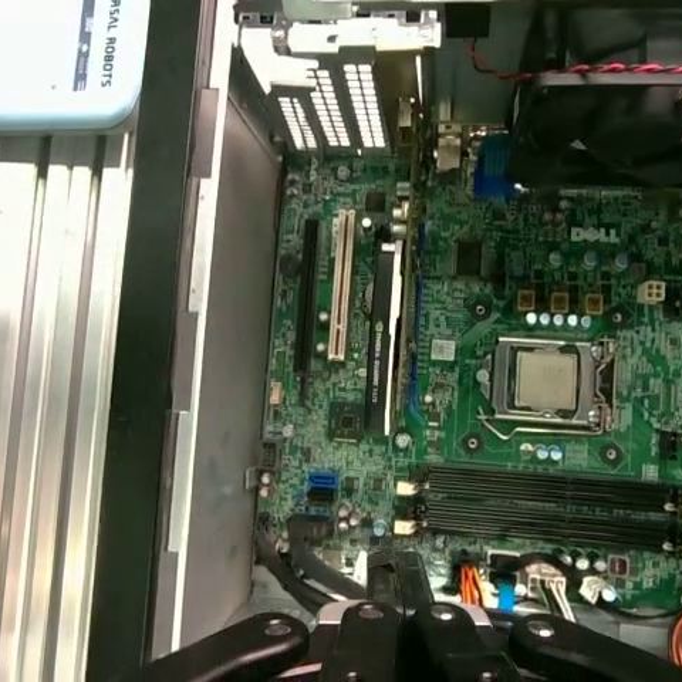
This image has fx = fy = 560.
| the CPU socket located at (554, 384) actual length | 7 centimetres |
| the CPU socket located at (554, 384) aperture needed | 5 centimetres |
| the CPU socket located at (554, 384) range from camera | 31 centimetres |
